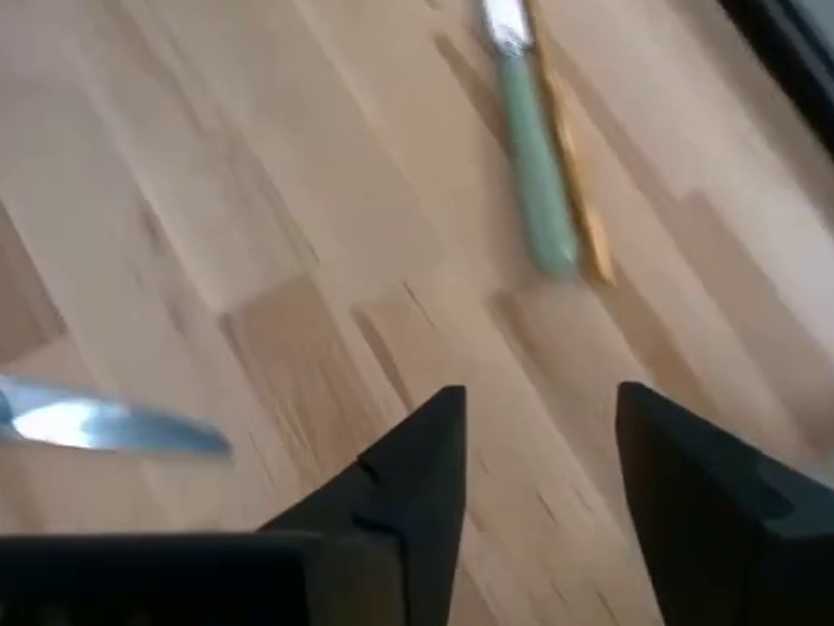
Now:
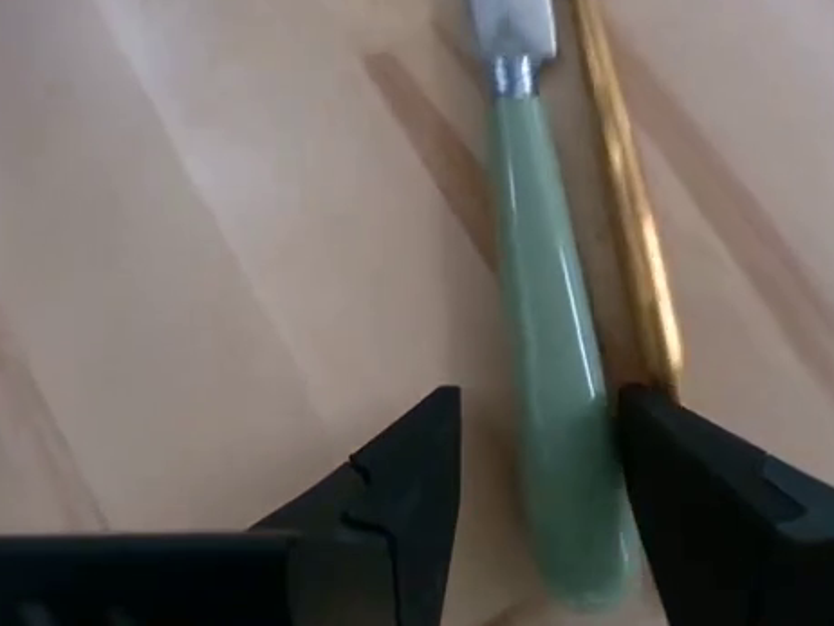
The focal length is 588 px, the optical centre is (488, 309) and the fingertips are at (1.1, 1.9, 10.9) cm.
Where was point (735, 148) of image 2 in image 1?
[609, 96]
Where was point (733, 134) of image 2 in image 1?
[608, 89]
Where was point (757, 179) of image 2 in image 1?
[620, 113]
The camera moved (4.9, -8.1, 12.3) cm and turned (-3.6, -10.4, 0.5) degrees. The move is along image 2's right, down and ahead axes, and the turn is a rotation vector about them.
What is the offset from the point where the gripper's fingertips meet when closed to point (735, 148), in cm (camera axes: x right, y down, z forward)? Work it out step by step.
In image 1: (609, 96)
Lens distortion: small
Without the rotation = (609, 96) rotated by (3.6, 10.4, -0.5) degrees = (729, 38)
Shift in y = 38 − 148 = -110 px
Pixels from centre = 38 − 309 = -271 px
Depth = (focal length × move down − pixels from centre × move ahead) / shift = (588 × (-8.1) − (-271) × 12.3) / (-110) = (-4762.8 − (-3333.3)) / (-110) = -1429.5 / (-110) = 13.0 cm
Right of the camera = (x − centre x) × depth / focal length = (735 − 488) × 13.0 / 588 = 5.5 cm
Down from the camera = (y − centre y) × depth / focal length = (148 − 309) × 13.0 / 588 = -3.6 cm
Offset = (right, down, depth) − fingertips = (5.5, -3.6, 13.0) − (1.1, 1.9, 10.9) = (4.4, -5.5, 2.1) cm
Between the fingers? no
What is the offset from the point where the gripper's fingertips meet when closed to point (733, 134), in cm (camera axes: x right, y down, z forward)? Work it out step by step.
In image 1: (608, 89)
Lens distortion: small
Without the rotation = (608, 89) rotated by (3.6, 10.4, -0.5) degrees = (728, 30)
Shift in y = 30 − 134 = -104 px
Pixels from centre = 30 − 309 = -279 px
Depth = (focal length × move down − pixels from centre × move ahead) / shift = (588 × (-8.1) − (-279) × 12.3) / (-104) = (-4762.8 − (-3431.7)) / (-104) = -1331.1 / (-104) = 12.8 cm
Right of the camera = (x − centre x) × depth / focal length = (733 − 488) × 12.8 / 588 = 5.3 cm
Down from the camera = (y − centre y) × depth / focal length = (134 − 309) × 12.8 / 588 = -3.8 cm
Offset = (right, down, depth) − fingertips = (5.3, -3.8, 12.8) − (1.1, 1.9, 10.9) = (4.2, -5.7, 1.9) cm
Between the fingers? no
